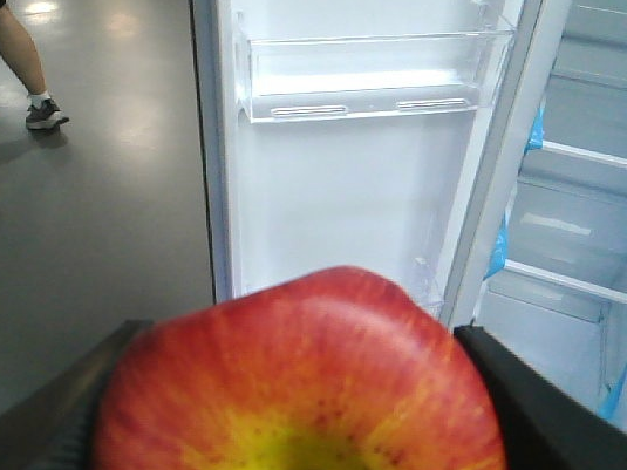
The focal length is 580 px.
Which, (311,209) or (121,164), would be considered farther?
(121,164)

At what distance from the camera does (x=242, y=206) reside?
0.72 m

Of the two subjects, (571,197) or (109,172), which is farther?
(109,172)

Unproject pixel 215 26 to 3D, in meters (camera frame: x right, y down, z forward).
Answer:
(-0.095, -0.201, 0.556)

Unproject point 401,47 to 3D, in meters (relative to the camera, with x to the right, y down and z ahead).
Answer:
(0.097, -0.207, 0.638)

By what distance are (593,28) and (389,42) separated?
672mm

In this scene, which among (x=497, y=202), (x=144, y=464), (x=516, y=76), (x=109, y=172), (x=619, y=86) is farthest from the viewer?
(x=109, y=172)

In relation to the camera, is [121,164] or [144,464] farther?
[121,164]

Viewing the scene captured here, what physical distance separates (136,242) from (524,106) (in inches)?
63.16

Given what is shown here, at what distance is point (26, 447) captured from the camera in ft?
0.24

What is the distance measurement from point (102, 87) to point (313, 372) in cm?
338.4

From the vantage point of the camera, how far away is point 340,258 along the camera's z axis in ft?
2.71

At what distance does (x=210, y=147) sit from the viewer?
25.97 inches

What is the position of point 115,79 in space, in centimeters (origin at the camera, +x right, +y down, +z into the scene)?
(-110.8, -87.5, 323.8)

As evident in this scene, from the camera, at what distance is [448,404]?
87mm

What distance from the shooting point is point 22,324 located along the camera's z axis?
178.1cm

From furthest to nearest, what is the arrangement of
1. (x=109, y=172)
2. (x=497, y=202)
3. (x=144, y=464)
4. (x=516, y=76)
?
(x=109, y=172), (x=497, y=202), (x=516, y=76), (x=144, y=464)

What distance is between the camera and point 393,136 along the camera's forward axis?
0.72 m

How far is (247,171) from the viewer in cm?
69.5

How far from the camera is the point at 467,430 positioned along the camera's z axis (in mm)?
86

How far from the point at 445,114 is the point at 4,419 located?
0.67 m

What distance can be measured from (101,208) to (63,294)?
1.584ft

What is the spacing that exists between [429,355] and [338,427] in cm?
1.8
